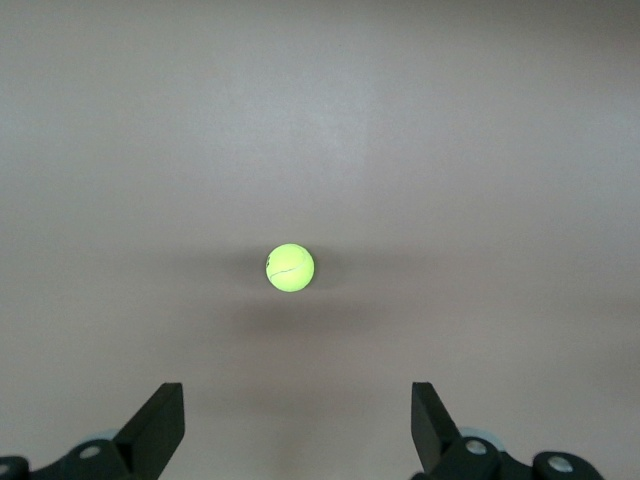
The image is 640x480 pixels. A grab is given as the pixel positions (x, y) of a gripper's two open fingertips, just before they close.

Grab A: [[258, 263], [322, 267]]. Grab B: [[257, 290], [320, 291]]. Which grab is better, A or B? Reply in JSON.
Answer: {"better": "A", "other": "slips"}

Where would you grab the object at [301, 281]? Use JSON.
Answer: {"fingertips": [[260, 260], [320, 271]]}

